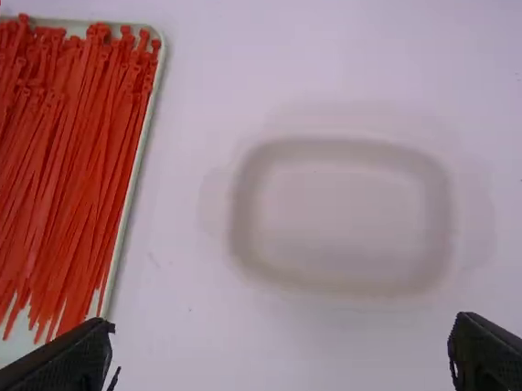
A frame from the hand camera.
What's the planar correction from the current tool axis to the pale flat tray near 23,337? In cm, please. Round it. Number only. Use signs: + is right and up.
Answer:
-25, -19
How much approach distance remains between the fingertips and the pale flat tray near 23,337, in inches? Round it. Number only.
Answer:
7
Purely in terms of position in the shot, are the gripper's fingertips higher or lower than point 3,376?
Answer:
higher
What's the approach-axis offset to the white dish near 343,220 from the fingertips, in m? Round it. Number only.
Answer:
0.22
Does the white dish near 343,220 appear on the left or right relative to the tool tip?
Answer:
right
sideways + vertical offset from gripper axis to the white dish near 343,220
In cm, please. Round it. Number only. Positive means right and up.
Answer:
6, -8
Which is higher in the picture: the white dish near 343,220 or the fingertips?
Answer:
the white dish near 343,220
